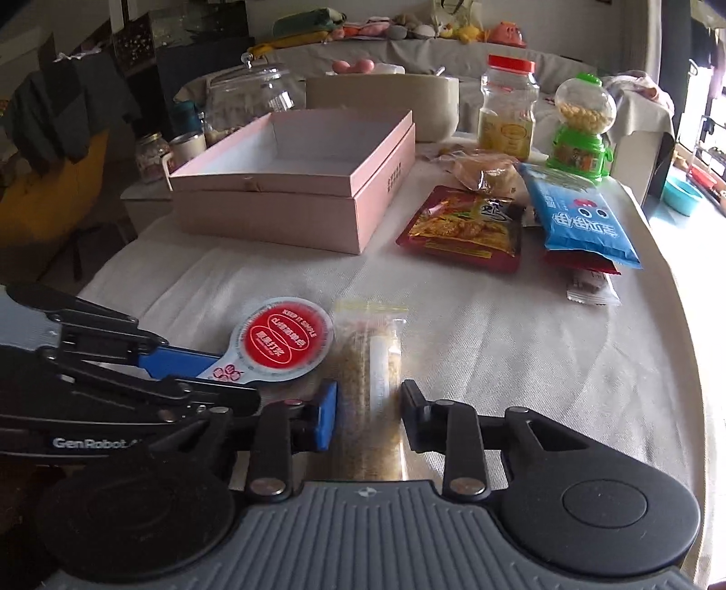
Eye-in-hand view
Along the camera's viewing axis, pixel (345, 198) is 9.1 in out.
Pixel (433, 180) appears at a camera distance of 14.0 in.
Comparing how far pixel (544, 375) and pixel (269, 76) are from the camera, the nearer is pixel (544, 375).
In the comparison between pixel (389, 315) and pixel (433, 43), the closer to the camera is pixel (389, 315).
